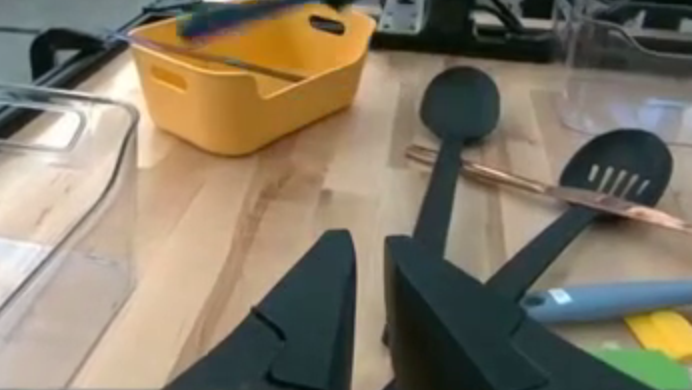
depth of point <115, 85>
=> 63.7 cm.
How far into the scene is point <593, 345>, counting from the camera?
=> 38.2 cm.
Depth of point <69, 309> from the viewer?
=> 36.9 cm.
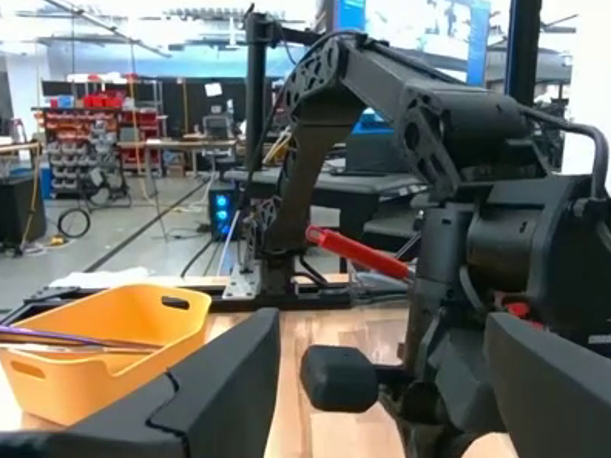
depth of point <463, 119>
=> 29.1 cm.
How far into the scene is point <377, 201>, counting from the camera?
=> 109.2 cm.
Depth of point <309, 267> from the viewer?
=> 81.0 cm.
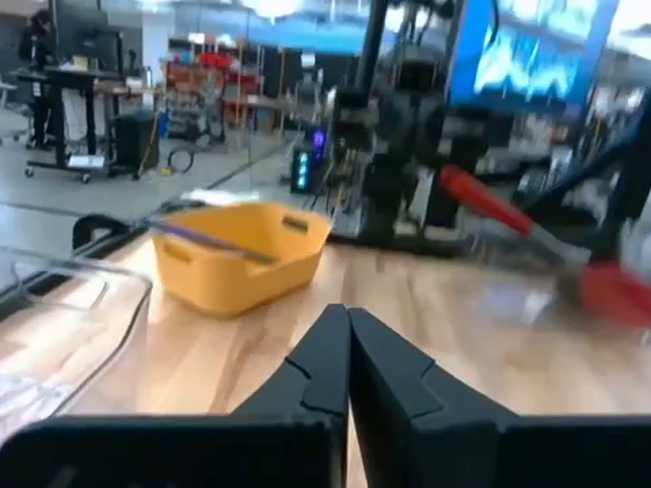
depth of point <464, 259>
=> 78.5 cm.
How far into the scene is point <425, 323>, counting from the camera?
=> 56.7 cm.
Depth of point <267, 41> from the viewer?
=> 395.4 cm.
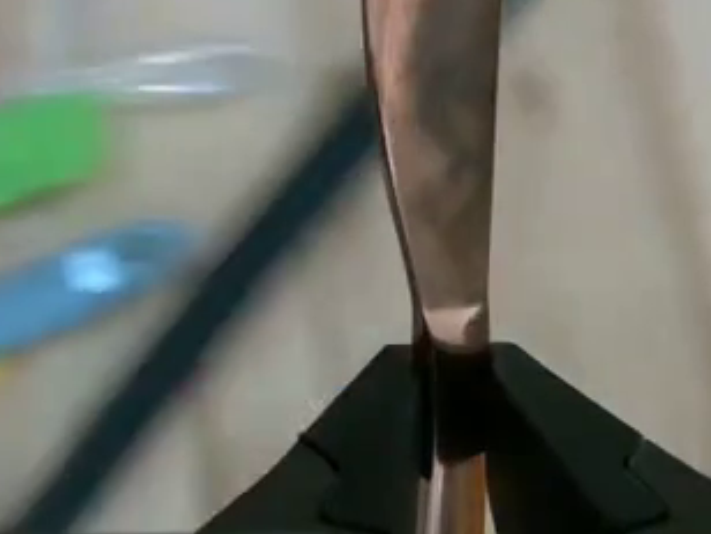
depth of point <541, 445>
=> 7.5 cm.
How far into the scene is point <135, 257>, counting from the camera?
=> 24.2 cm.
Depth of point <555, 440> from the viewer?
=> 7.5 cm.
